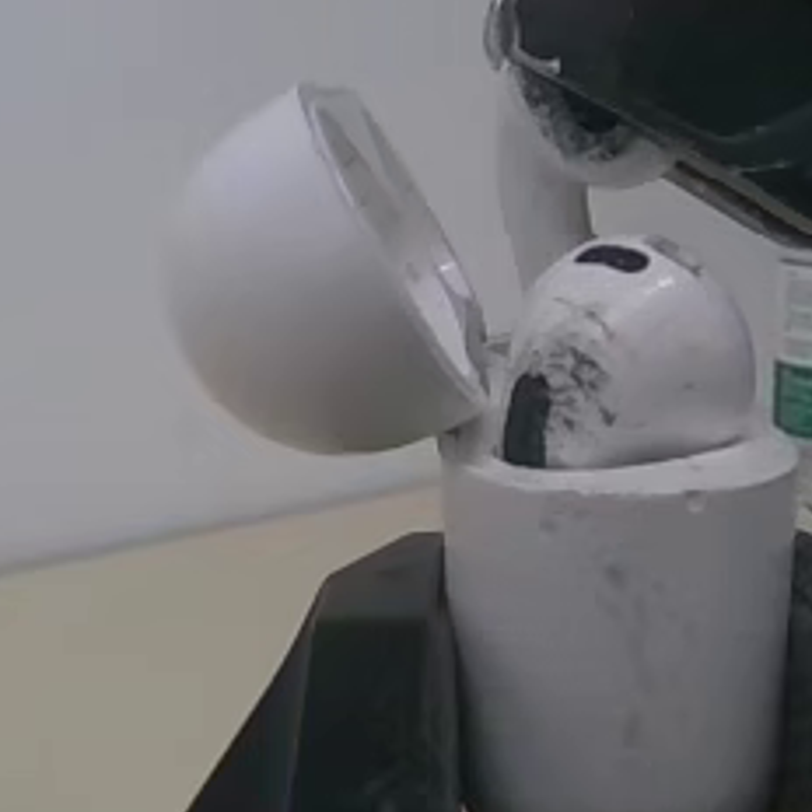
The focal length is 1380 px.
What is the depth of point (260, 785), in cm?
6.7
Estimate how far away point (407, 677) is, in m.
0.073
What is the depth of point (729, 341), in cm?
7.8
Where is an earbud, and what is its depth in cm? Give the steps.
Location: (635, 355)
Edges: (509, 353), (750, 353)
Size in the image = 750 − 509 = 241 px
Actual size ≈ 1.4 cm
Distance = focal length × actual size ÷ size in the image = 1380 × 1.4 ÷ 241 = 8.0 cm
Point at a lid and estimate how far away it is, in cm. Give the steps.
Location: (323, 299)
Edges: (230, 134), (396, 447)
Size in the image = √((396 − 230)² + (447 − 134)²) = 354 px
Actual size ≈ 2.0 cm
Distance = focal length × actual size ÷ size in the image = 1380 × 2.0 ÷ 354 = 7.8 cm
